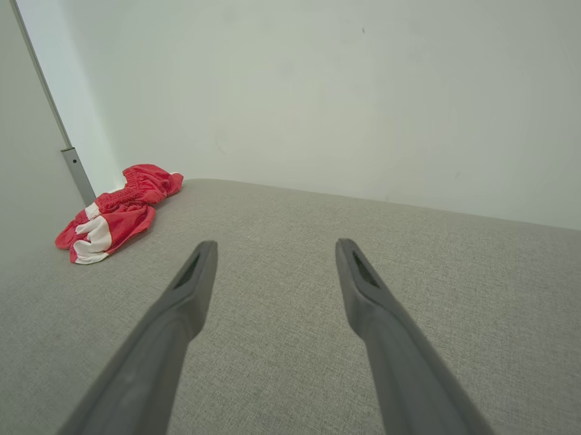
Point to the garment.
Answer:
(113, 211)

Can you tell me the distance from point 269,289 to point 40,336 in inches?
9.18

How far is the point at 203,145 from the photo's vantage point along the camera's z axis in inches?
33.61

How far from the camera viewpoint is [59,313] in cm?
29.3

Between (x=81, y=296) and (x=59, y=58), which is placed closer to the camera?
(x=81, y=296)

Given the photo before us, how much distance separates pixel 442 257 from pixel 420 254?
0.021 metres

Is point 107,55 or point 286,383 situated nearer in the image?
point 286,383

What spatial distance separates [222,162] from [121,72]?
0.439 m

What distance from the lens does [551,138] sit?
0.457 m

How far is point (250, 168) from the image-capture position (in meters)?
0.795

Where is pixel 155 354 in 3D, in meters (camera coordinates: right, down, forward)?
(-0.032, 0.032, 0.066)

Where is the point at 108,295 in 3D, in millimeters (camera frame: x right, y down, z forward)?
(-195, 83, 304)

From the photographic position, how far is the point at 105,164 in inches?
45.10

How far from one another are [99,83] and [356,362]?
117.4cm

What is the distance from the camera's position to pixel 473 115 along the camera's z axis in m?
0.502

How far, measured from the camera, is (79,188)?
1065mm

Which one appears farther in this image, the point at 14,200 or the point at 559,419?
the point at 14,200

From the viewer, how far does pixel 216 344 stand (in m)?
0.231
